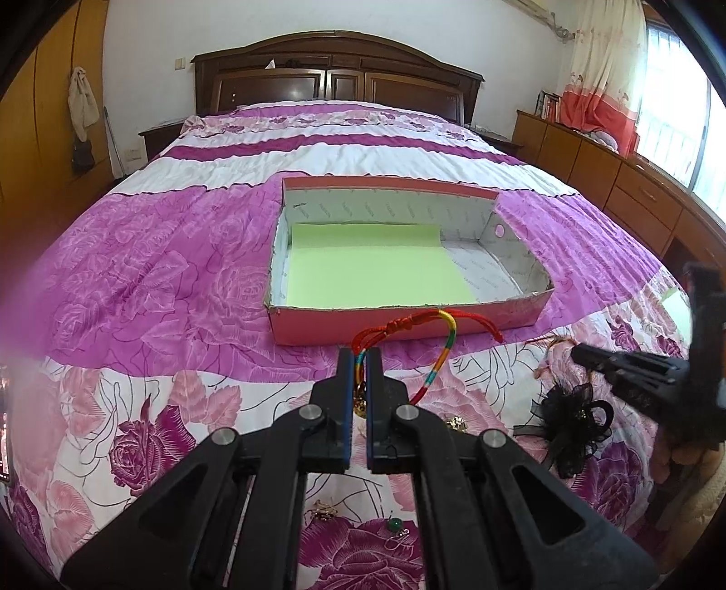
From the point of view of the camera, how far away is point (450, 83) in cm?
154.9

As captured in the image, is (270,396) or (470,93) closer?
(270,396)

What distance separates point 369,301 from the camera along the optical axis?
0.271 m

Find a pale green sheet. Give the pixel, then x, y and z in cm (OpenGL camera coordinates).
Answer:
(377, 268), at (2.0, 2.3, -30.7)

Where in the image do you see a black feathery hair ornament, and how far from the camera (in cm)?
[571, 422], 14.9 cm

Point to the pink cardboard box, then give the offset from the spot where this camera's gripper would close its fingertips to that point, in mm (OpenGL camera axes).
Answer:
[333, 324], offset (-19, 9, -77)

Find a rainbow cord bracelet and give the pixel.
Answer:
(443, 350)

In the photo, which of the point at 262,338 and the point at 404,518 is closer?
the point at 404,518

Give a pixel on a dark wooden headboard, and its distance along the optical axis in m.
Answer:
(336, 76), 1.405 m

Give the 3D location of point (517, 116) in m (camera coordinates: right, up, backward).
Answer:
(1.368, 1.497, -1.778)

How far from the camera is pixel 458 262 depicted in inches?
13.06

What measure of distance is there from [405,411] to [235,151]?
0.876m

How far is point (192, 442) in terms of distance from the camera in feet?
0.480

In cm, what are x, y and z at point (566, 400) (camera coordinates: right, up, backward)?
(16.6, -8.9, -16.4)

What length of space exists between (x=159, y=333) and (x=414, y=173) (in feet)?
1.871

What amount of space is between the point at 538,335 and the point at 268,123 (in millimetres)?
1255

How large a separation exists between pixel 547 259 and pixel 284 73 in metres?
1.811

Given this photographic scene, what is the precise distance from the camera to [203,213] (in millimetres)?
360

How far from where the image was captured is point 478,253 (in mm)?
352

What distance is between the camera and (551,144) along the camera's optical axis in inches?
58.82

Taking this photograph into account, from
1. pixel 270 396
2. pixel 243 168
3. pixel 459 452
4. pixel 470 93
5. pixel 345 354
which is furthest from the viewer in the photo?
pixel 470 93

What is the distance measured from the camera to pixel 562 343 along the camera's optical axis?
0.243 meters

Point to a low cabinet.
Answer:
(603, 181)
